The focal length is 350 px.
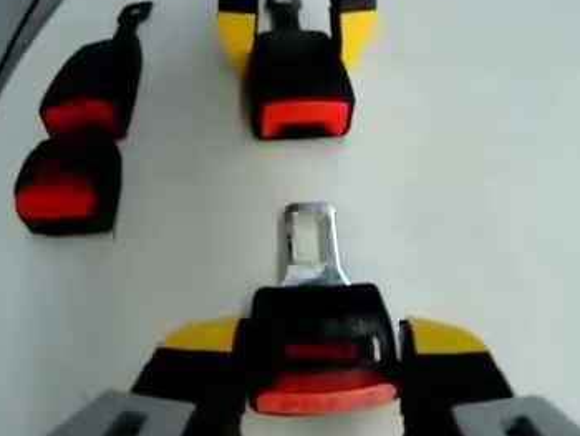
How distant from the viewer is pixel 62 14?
0.781 feet

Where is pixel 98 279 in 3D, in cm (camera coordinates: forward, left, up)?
(14.0, 8.6, -3.0)

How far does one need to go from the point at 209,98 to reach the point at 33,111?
12.6 cm

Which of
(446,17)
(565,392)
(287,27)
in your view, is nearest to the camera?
(565,392)

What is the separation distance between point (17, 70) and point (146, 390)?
27.5 cm

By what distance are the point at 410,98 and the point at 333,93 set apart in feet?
0.234

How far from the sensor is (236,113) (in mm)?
187

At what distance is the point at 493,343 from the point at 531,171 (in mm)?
115

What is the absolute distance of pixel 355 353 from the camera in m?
0.106

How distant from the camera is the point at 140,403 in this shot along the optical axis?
62mm

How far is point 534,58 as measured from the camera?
0.804 ft

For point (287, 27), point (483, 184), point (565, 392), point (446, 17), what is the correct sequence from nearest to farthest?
1. point (565, 392)
2. point (483, 184)
3. point (287, 27)
4. point (446, 17)

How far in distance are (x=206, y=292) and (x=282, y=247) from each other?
0.038m

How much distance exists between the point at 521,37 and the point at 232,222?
32.9 cm

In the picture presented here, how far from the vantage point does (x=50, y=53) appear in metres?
0.210

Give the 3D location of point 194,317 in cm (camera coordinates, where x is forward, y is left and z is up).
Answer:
(13.7, 3.9, -4.2)

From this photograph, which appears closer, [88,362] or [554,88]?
[88,362]

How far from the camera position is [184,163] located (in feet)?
0.559

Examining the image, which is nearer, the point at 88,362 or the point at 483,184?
the point at 88,362

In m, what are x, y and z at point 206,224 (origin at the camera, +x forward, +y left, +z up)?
(0.156, 0.038, -0.004)

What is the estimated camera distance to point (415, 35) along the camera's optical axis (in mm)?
237

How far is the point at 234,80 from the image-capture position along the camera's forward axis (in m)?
0.199

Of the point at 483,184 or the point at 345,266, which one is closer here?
the point at 345,266
